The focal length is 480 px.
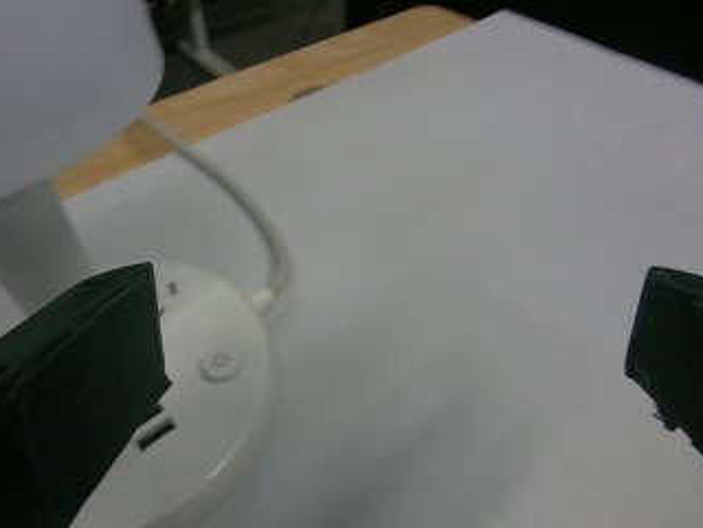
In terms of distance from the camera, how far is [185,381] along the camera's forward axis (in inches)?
6.88

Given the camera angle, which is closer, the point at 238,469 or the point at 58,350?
the point at 58,350

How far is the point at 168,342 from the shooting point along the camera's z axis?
18.5cm

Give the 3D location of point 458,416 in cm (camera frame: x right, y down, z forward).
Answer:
(4.5, 6.5, 20.3)

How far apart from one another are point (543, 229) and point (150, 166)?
24.5 cm

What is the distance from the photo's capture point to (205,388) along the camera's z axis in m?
0.174

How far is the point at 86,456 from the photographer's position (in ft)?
0.222

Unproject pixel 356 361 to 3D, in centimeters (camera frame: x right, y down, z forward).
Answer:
(0.2, 4.5, 21.8)

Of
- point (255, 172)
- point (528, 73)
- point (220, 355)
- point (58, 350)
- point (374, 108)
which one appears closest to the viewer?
point (58, 350)

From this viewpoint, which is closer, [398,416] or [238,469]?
[238,469]

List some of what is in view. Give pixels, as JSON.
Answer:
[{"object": "shade", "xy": [3, 91]}]

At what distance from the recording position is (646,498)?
0.609 ft

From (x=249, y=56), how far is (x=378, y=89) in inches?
52.08

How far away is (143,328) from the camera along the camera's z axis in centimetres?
8.2

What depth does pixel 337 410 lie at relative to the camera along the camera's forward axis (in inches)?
7.96

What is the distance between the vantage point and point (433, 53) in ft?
1.396

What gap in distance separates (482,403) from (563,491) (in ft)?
0.145

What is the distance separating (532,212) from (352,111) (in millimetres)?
151
